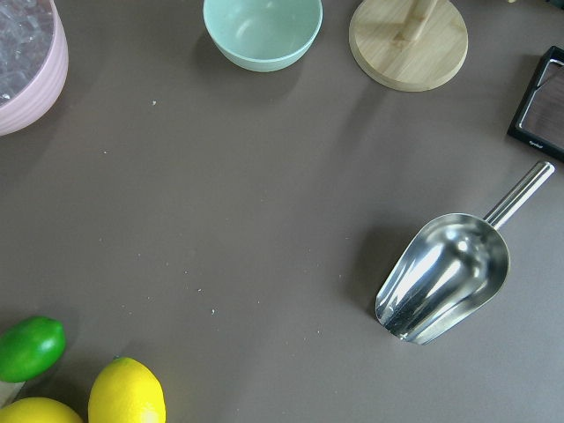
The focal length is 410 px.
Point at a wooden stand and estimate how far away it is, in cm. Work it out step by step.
Position in the image: (408, 43)
Edges: (350, 45), (467, 45)
Size in the image = 467 − 350 = 117 px
Real size ≈ 14.6 cm
Depth = focal length × real size / size in the image = 410 × 14.6 / 117 = 51.2 cm
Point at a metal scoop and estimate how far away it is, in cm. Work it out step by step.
Position in the image: (453, 266)
Edges: (434, 219), (505, 276)
Size in the image = √((505 − 434)² + (276 − 219)²) = 91 px
Real size ≈ 8.8 cm
Depth = focal length × real size / size in the image = 410 × 8.8 / 91 = 39.6 cm
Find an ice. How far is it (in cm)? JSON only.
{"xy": [26, 19], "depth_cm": 43.9}
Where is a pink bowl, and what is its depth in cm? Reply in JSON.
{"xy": [36, 99], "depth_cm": 40.8}
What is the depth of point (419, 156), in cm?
48.3
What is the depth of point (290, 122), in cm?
48.8
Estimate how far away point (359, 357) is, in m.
0.426
